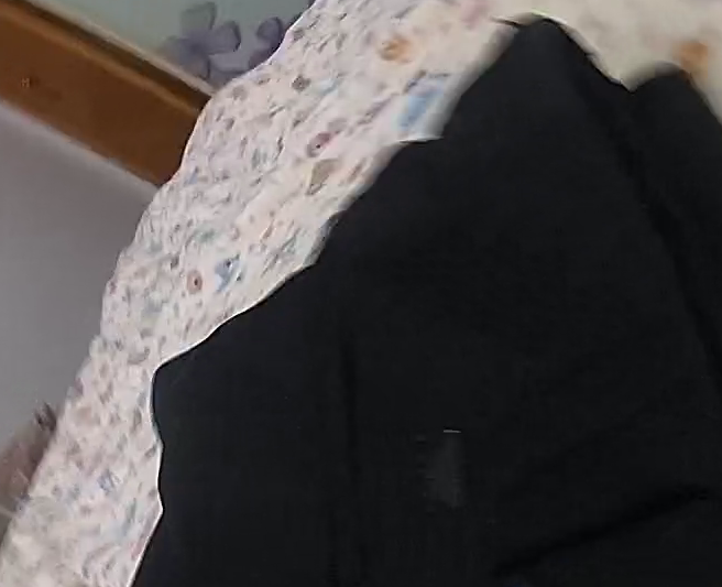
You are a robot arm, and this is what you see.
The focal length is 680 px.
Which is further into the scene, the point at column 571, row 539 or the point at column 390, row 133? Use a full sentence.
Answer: Of the point at column 571, row 539 and the point at column 390, row 133, the more distant from the viewpoint is the point at column 390, row 133.
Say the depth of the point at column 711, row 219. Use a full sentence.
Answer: Measured from the camera, the point at column 711, row 219 is 15.2 cm away.
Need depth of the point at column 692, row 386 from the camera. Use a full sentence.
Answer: In this image, the depth of the point at column 692, row 386 is roughly 12.9 cm.
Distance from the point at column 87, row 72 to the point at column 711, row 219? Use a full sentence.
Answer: From the point at column 711, row 219 to the point at column 87, row 72 it is 319.3 cm.
